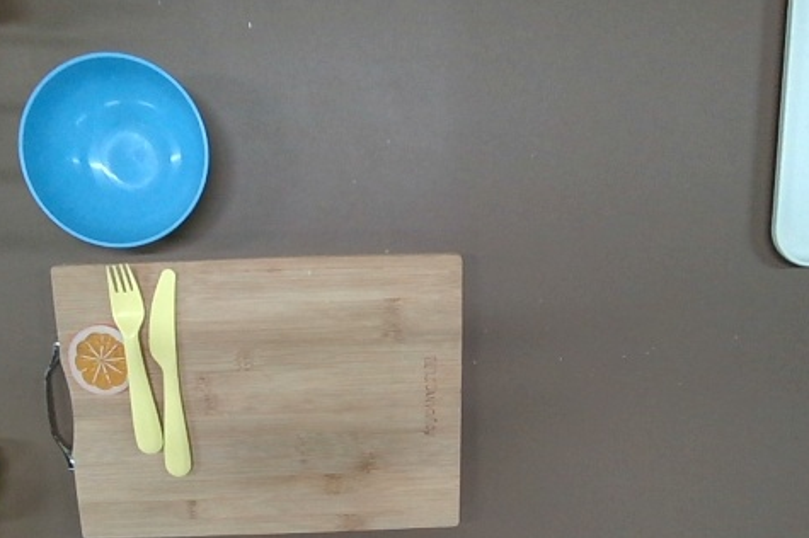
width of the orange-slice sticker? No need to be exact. 5 cm
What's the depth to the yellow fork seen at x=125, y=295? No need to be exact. 53 cm
